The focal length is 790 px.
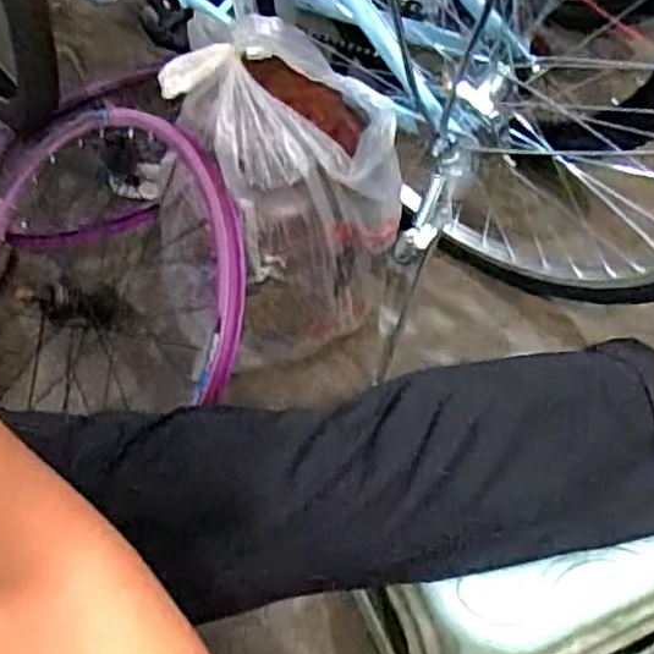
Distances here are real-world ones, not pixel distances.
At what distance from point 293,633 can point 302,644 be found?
0.013m

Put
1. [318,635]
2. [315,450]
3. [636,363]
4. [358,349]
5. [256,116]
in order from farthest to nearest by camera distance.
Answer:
[358,349] > [318,635] > [256,116] > [636,363] > [315,450]

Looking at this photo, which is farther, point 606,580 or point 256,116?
point 256,116

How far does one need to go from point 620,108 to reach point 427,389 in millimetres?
344

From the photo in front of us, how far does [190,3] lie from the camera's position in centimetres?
92.3

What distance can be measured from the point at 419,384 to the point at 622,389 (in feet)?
0.474

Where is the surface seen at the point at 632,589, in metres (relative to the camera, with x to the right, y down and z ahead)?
(0.220, 0.189, 0.585)

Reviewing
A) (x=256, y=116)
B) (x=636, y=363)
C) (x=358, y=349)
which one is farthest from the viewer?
(x=358, y=349)

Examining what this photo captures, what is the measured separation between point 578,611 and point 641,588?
0.162 ft

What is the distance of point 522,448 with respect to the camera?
574 millimetres

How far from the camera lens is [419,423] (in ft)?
1.842

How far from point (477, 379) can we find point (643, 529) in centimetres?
16.1

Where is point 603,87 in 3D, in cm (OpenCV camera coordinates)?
(25.4, -22.1, 71.3)

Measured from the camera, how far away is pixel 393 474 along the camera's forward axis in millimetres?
559

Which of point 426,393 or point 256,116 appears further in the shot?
point 256,116

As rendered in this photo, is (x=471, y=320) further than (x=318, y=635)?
Yes

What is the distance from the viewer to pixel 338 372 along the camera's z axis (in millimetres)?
976

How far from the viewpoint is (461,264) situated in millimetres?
985

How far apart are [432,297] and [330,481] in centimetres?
48.6

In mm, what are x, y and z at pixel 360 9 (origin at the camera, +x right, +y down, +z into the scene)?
(29, -282, 679)

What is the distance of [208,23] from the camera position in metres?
0.779

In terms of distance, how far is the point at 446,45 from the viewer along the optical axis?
0.821 m

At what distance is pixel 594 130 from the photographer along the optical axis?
744mm
